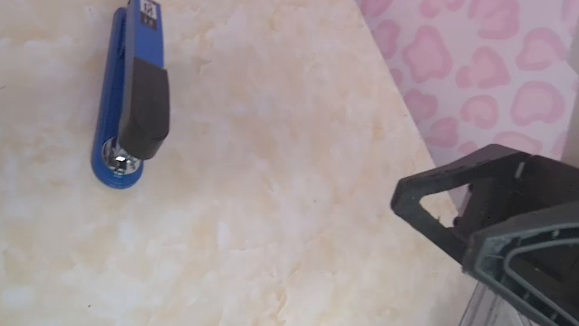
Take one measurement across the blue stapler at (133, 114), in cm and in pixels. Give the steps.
Physical size ~ 14.9 cm
Edge pixels: (122, 188), (152, 0)
Size in the image = sqrt((152 - 122)**2 + (188 - 0)**2) = 190 px
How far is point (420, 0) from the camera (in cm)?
65.3
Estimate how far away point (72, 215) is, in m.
0.271
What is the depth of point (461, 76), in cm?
65.6
